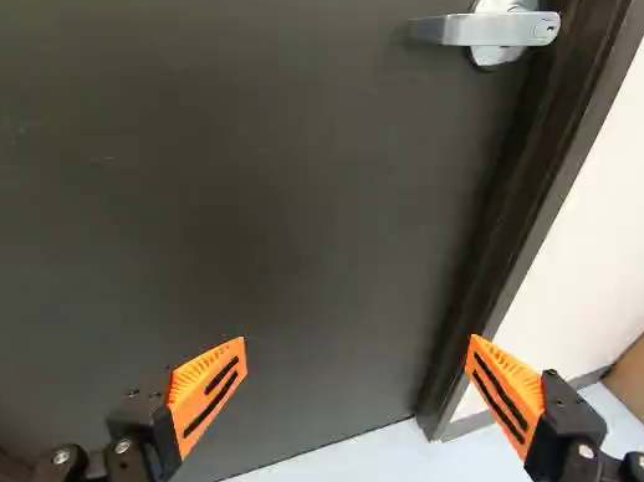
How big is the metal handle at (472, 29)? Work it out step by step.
Actual size ≈ 13.8 cm
Endpoints: (410, 29), (558, 29)
Size in pixels = 558 - 410 = 148 px
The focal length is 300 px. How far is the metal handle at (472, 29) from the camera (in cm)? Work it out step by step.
Distance = focal length × actual size / size in pixels = 300 × 13.8 / 148 = 28.0 cm
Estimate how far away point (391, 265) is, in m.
0.493
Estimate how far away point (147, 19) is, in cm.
23.7
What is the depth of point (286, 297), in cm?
47.8
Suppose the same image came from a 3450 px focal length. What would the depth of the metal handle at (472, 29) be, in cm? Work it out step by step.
Distance = focal length × actual size / size in pixels = 3450 × 13.8 / 148 = 321.7 cm
